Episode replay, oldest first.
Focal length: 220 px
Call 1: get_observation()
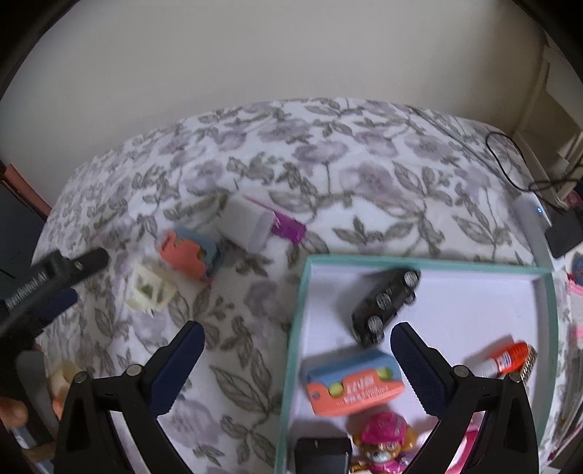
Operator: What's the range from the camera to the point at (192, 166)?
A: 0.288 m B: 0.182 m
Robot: A
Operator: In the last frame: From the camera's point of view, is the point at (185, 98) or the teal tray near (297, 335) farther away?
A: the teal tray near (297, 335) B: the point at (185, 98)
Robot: B
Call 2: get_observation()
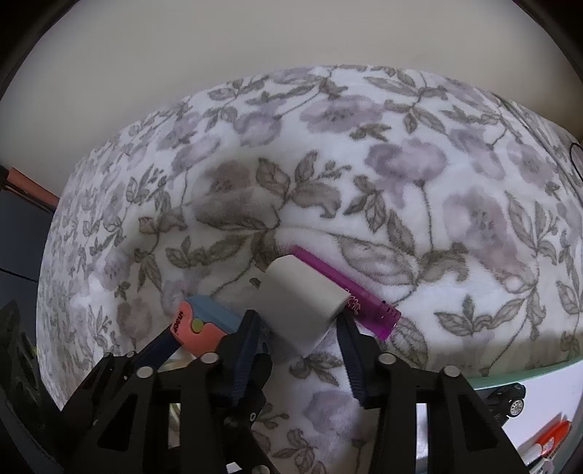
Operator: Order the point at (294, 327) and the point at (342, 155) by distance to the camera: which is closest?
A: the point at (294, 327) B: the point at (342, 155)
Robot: A
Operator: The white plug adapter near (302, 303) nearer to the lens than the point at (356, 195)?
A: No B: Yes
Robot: B
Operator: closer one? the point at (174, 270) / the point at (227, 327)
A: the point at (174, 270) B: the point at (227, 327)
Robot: B
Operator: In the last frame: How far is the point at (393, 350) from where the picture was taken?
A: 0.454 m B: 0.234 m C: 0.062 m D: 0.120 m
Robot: D
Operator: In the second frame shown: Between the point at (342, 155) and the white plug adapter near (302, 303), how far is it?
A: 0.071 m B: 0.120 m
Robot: B
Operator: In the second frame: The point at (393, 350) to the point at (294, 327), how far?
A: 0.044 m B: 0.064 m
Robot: B
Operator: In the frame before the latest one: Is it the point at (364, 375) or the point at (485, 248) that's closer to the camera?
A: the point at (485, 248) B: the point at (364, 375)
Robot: B
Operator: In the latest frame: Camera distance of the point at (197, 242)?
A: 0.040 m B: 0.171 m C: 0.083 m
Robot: B
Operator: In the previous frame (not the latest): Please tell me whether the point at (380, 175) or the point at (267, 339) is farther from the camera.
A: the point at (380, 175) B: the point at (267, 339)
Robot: A
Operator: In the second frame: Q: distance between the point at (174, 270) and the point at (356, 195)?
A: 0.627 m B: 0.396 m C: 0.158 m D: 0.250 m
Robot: C
